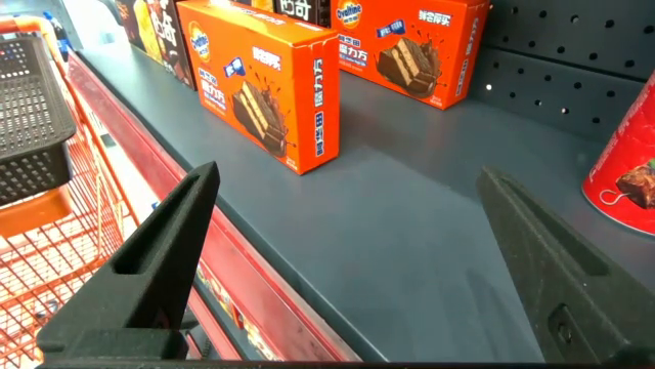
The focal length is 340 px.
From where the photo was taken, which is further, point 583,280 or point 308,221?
point 308,221

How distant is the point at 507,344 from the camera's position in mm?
169

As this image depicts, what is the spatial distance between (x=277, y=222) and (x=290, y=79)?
93mm

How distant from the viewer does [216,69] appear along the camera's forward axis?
11.43 inches

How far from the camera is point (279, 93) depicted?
0.229m

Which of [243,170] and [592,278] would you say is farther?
[243,170]

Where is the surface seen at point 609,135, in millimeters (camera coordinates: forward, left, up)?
(304, -255, 42)

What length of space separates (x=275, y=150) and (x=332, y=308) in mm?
138

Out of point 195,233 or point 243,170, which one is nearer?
point 195,233

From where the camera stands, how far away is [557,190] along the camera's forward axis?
26.0 centimetres

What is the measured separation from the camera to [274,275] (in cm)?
19.0

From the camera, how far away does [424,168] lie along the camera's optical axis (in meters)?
0.274

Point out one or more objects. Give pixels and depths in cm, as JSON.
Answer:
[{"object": "shelf", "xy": [410, 236], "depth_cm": 22.2}]

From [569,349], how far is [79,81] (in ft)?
1.902

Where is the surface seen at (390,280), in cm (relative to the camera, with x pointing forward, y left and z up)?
(19.5, -3.7, -5.6)

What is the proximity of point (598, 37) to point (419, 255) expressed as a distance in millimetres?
247

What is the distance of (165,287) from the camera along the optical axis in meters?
0.079

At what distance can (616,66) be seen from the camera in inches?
11.06
